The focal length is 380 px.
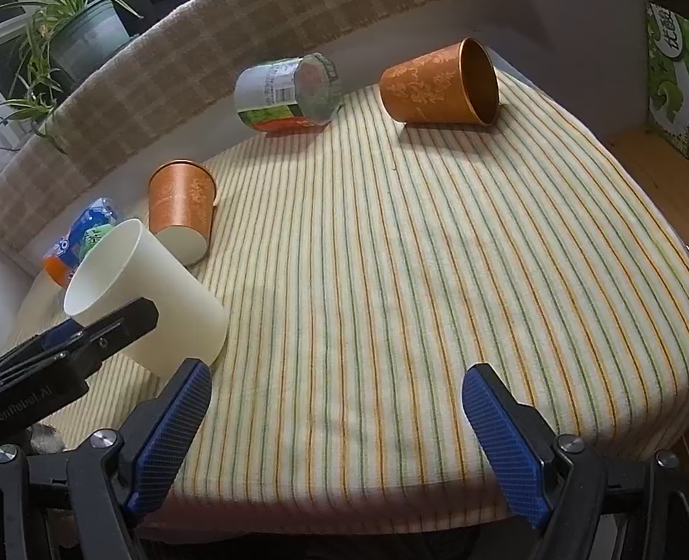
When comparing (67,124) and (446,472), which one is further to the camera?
(67,124)

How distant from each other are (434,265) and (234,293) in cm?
14.9

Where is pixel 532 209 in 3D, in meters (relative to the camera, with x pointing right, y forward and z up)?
(0.117, 0.211, 0.042)

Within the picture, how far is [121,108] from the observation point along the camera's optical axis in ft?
1.32

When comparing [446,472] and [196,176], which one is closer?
[446,472]

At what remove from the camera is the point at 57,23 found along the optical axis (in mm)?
357

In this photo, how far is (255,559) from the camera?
0.974 ft

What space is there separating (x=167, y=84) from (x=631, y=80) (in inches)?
28.30

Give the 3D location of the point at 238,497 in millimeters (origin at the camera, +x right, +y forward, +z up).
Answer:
(-57, 177, -121)

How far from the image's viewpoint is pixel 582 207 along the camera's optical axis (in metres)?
0.19

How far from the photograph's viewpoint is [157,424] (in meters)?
0.08

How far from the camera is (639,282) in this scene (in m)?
0.15

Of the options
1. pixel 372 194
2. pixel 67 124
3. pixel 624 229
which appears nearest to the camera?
pixel 624 229

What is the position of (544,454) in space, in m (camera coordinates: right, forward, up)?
(0.044, 0.068, -0.039)

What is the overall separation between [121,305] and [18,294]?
0.66 meters

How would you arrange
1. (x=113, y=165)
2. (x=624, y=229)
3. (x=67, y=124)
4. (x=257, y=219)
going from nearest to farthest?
1. (x=624, y=229)
2. (x=257, y=219)
3. (x=67, y=124)
4. (x=113, y=165)

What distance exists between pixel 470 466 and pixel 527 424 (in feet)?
0.27

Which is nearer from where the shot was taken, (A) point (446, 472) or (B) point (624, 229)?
(A) point (446, 472)

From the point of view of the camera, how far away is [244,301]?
10.55 inches

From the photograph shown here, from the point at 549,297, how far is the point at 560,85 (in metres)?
0.46

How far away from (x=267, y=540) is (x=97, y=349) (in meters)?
0.29

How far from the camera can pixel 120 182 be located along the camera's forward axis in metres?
0.49

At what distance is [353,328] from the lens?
217 millimetres
